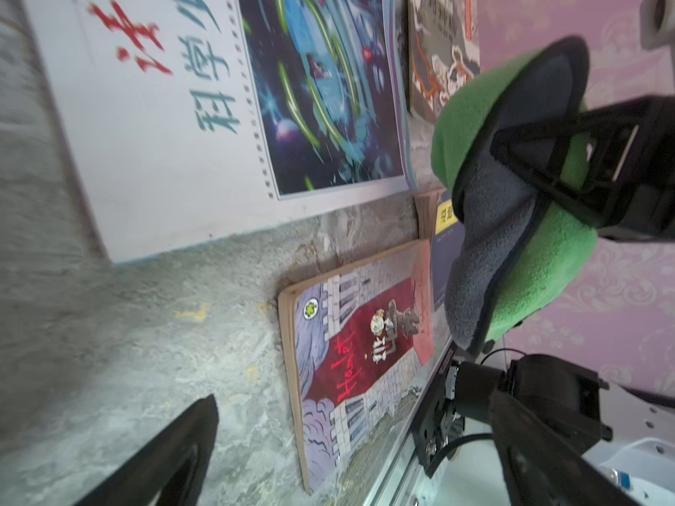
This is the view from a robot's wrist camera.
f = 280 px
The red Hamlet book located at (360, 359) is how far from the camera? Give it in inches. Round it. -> Approximately 9 inches
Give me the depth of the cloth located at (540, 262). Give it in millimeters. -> Approximately 175 millimeters
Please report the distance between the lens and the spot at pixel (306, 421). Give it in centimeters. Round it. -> Approximately 18 centimeters
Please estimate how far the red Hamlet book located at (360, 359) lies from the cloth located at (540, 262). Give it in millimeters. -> Approximately 146 millimeters
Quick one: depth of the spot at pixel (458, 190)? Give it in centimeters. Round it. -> Approximately 20 centimeters
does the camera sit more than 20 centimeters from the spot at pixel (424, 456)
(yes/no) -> Yes
